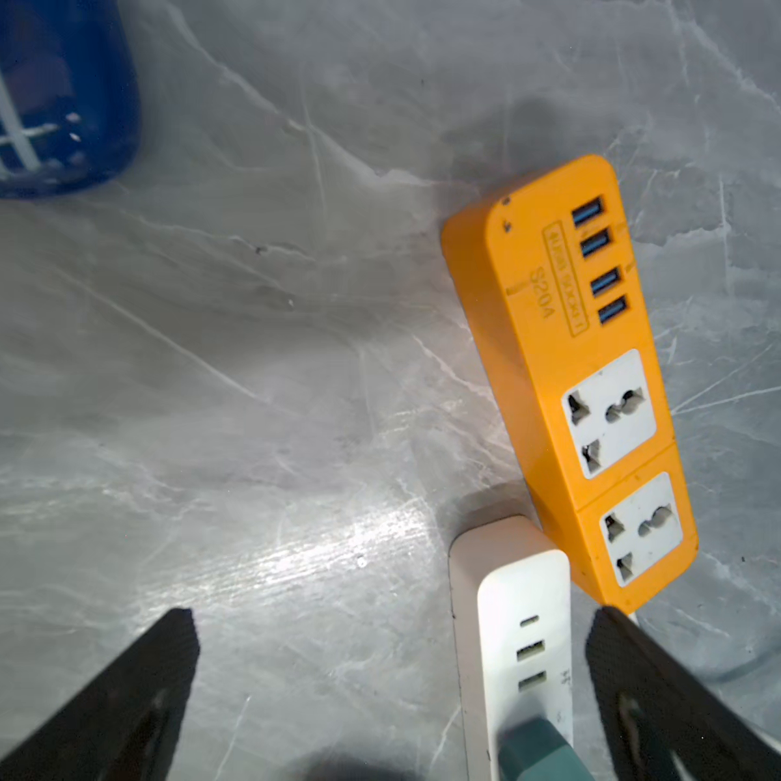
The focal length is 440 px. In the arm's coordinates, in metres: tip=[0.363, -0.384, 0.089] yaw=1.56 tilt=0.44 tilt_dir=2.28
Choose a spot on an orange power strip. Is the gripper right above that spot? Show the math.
Orange power strip: at (537, 248)
Going straight down, the gripper lands at: (333, 497)
Gap right in the image ≈ 0.058 m
Gap up in the image ≈ 0.081 m
Image right, in the arm's axes = (cos(yaw), sin(yaw)) = (cos(1.56), sin(1.56)) = (0.011, 1.000)
Image up, in the arm's axes = (-sin(yaw), cos(yaw)) = (-1.000, 0.011)
Move = gap right × image right + gap up × image up = 0.058 × (0.011, 1.000) + 0.081 × (-1.000, 0.011) = (-0.080, 0.059) m
New position = tip + move = (0.363, -0.384) + (-0.080, 0.059) = (0.283, -0.325) m
Length of the move = √((-0.080)² + 0.059²) = 0.099 m
Lined up (within 0.02 m)? 0.099 ≥ 0.02, so no
